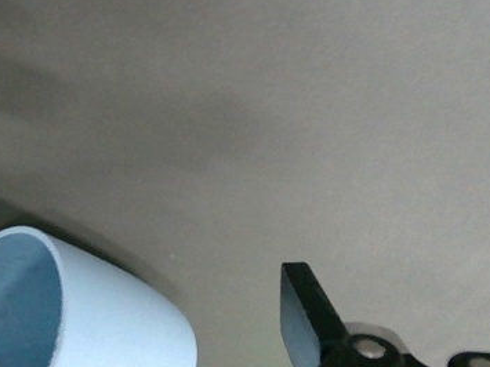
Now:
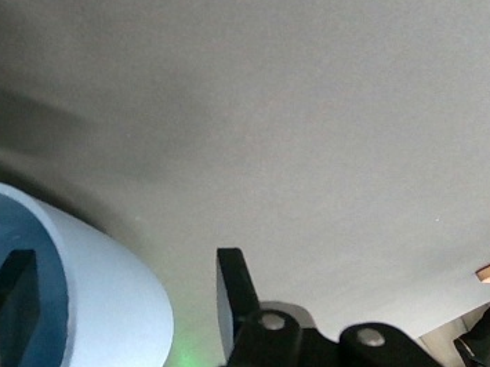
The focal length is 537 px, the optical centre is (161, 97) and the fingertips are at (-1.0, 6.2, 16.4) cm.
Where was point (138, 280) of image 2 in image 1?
[152, 311]
